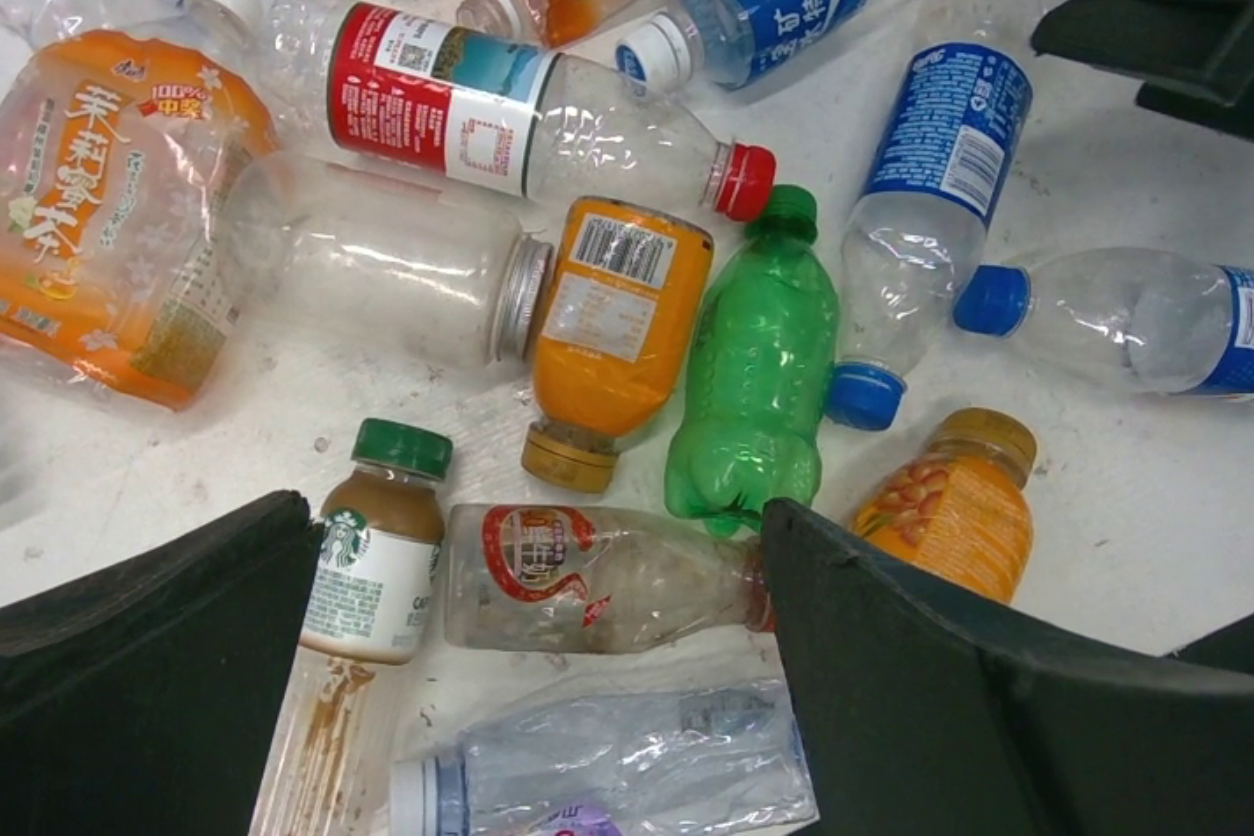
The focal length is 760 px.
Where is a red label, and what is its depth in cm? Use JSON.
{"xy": [506, 552], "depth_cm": 28.3}
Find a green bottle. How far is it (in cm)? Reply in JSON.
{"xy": [754, 369], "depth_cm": 30.2}
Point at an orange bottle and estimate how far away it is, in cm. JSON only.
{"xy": [613, 329], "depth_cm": 29.5}
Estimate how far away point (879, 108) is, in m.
0.381
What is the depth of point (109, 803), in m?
0.082
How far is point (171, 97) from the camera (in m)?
0.297
